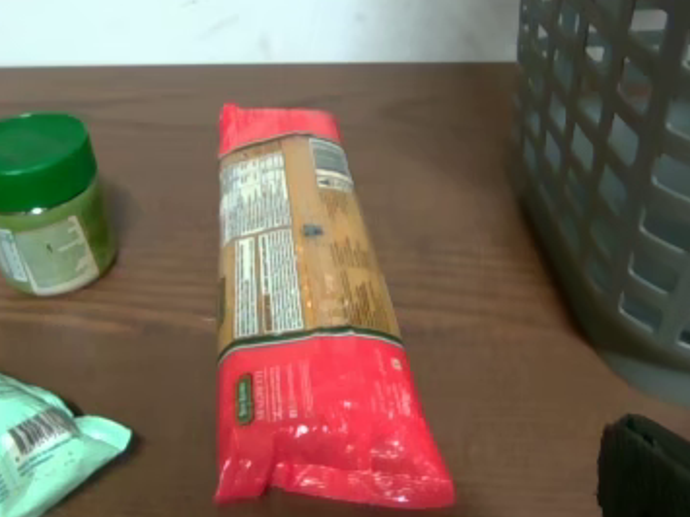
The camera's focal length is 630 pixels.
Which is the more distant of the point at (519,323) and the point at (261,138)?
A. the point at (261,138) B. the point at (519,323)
A.
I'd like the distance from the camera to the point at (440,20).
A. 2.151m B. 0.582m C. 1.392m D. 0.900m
B.
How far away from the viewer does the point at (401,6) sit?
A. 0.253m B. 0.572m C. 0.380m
B.
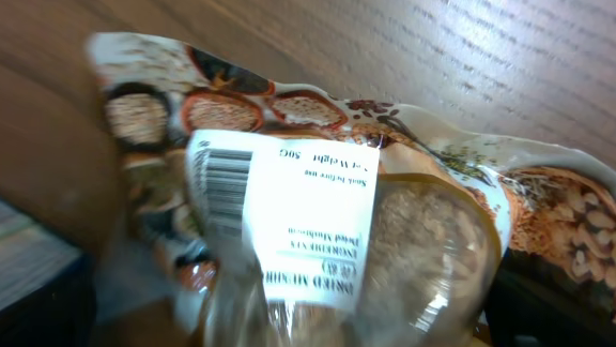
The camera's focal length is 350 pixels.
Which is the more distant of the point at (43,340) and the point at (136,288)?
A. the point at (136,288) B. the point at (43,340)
A.
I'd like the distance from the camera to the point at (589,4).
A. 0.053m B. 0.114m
B.
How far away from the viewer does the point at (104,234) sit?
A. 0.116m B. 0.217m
A.
